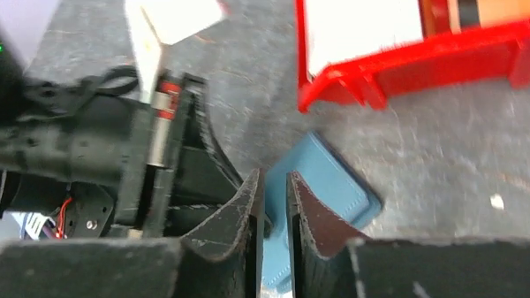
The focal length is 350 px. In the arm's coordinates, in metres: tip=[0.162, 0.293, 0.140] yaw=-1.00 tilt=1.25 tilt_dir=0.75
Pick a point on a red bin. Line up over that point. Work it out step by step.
Red bin: pixel (517, 51)
Spot straight below the gripper: (346, 205)
Gap right in the image ≈ 0.108 m
Gap up in the image ≈ 0.065 m
Image right, in the arm's axes = (cos(yaw), sin(yaw)) = (cos(-1.00), sin(-1.00)) = (0.540, -0.841)
Image up, in the arm's axes = (-sin(yaw), cos(yaw)) = (0.841, 0.540)
Move = gap right * image right + gap up * image up = 0.108 * (0.540, -0.841) + 0.065 * (0.841, 0.540) = (0.113, -0.056) m
Target = tip + move = (0.162, 0.293) + (0.113, -0.056) = (0.275, 0.237) m
Length of the move = sqrt(0.113^2 + (-0.056)^2) = 0.126 m
Already lined up (within 0.02 m)? 0.126 >= 0.02, so no
